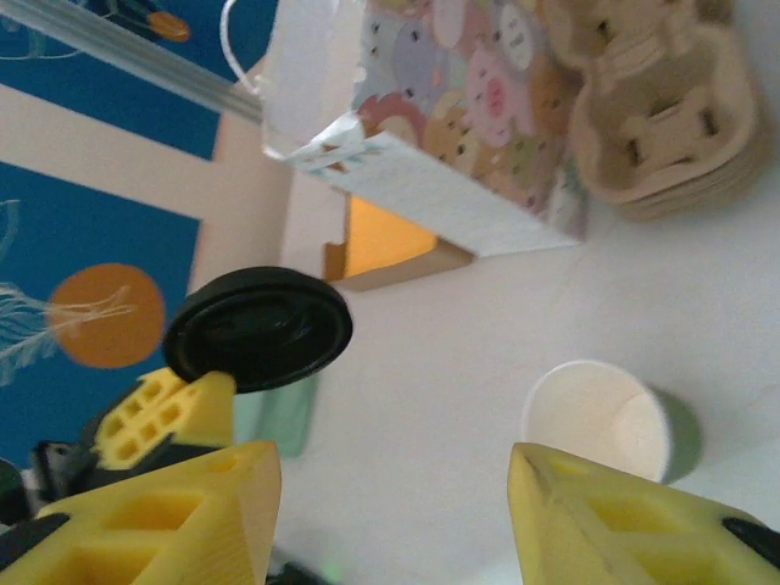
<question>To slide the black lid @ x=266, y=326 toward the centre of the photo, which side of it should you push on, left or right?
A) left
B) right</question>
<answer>A</answer>
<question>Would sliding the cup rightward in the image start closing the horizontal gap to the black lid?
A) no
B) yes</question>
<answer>A</answer>
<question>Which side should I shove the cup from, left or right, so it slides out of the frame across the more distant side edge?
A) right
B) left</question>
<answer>A</answer>
